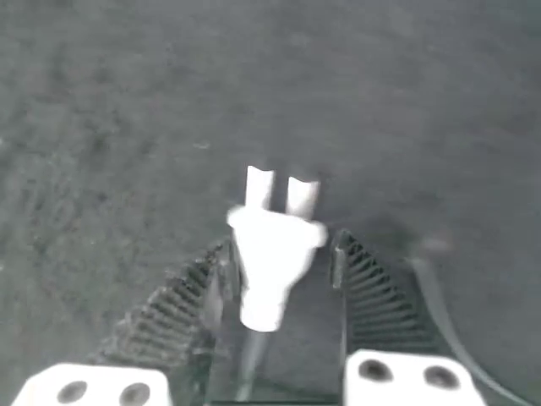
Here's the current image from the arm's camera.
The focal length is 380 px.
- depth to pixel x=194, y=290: 4 in
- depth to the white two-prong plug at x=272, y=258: 4 in
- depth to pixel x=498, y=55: 4 in
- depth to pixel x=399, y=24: 4 in
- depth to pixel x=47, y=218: 5 in
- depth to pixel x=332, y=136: 4 in
